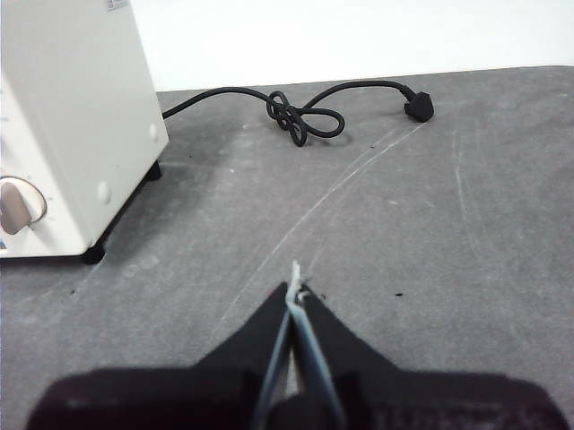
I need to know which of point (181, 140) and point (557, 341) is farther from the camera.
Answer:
Point (181, 140).
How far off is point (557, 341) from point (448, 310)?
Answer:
0.062 m.
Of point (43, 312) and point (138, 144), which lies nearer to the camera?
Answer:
Point (43, 312).
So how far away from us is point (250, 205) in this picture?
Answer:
0.397 m.
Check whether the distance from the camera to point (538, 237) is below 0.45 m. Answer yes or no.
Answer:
Yes.
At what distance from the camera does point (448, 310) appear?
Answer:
0.268 m.
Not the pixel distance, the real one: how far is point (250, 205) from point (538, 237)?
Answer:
0.249 m.
